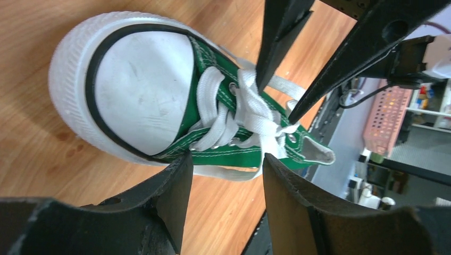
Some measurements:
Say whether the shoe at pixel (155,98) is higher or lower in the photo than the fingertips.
Higher.
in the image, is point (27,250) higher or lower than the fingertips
Lower.
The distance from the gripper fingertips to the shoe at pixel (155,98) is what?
0.060 meters.
